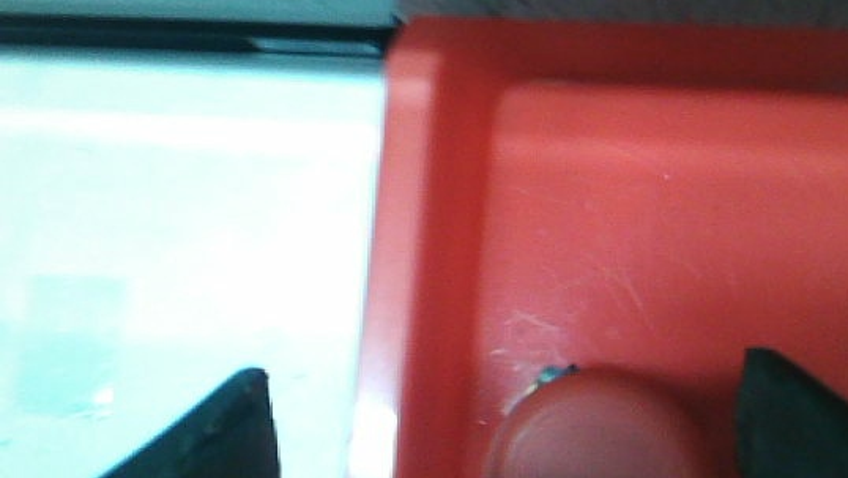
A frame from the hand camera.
the red tray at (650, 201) offset from gripper (L/R) (cm; use signs: + is right):
3.8
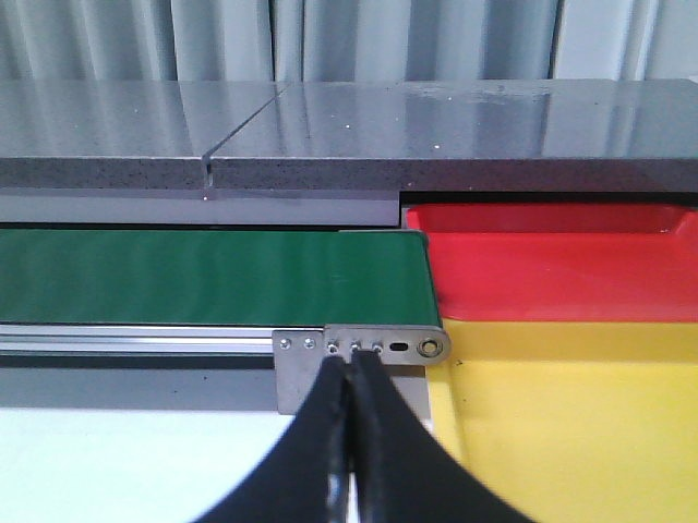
the yellow tray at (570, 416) offset from gripper (L/R) (cm; positive means right):
14.5
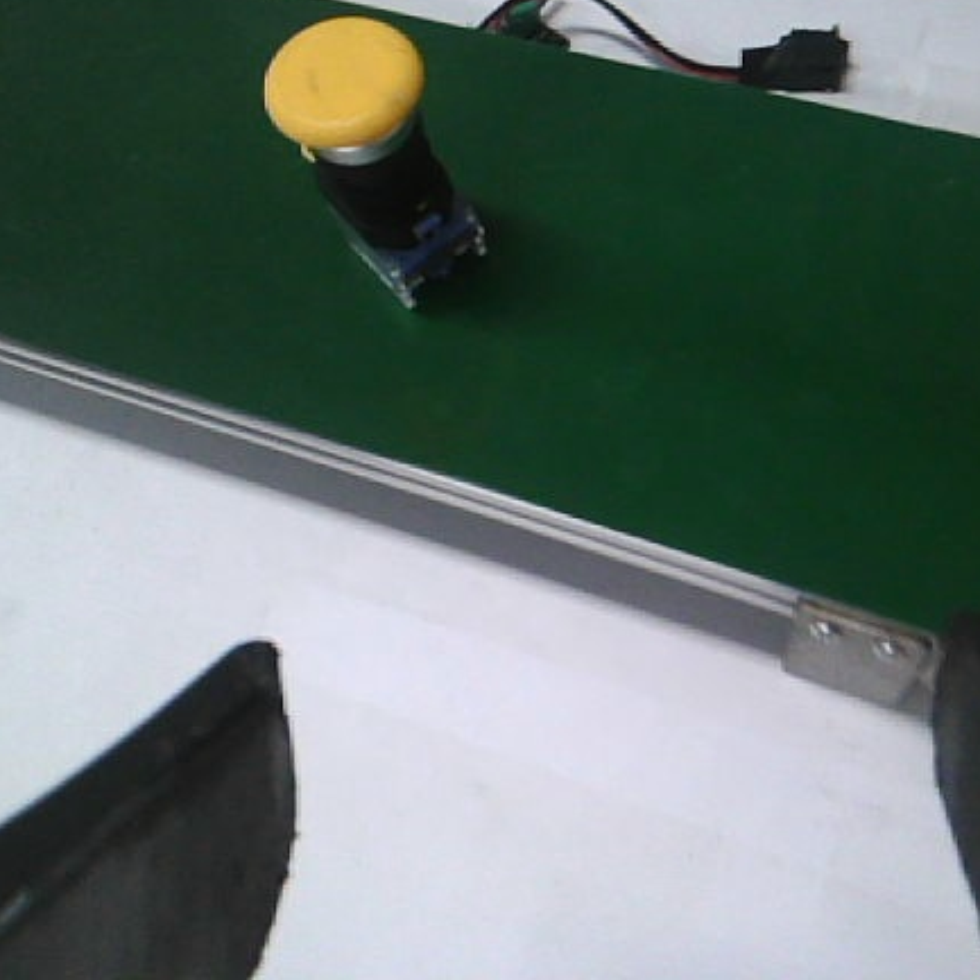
the yellow button at (345, 84) offset from gripper (L/R) (cm; positive means right):
-6.0
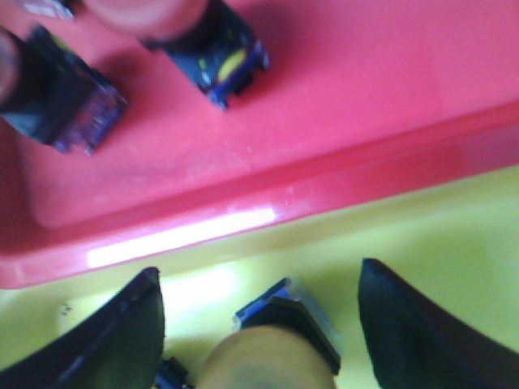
the red tray at (384, 97) offset from gripper (L/R) (cm; count right as positive):
5.1
